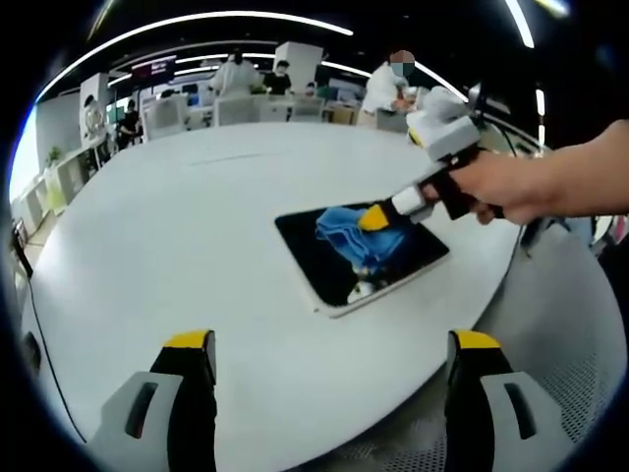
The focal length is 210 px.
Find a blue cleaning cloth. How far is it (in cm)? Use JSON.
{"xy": [368, 250], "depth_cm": 24.8}
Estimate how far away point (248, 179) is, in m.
0.39
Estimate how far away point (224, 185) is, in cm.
35.5
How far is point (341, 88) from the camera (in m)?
4.89
